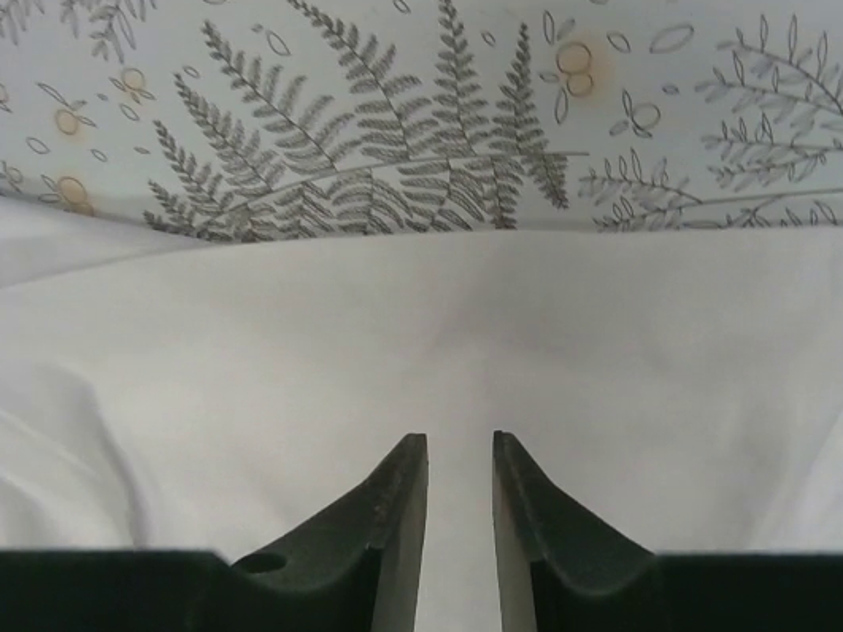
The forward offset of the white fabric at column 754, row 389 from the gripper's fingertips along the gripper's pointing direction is 3.2 cm.
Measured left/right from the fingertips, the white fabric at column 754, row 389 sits 8.7 cm to the right.
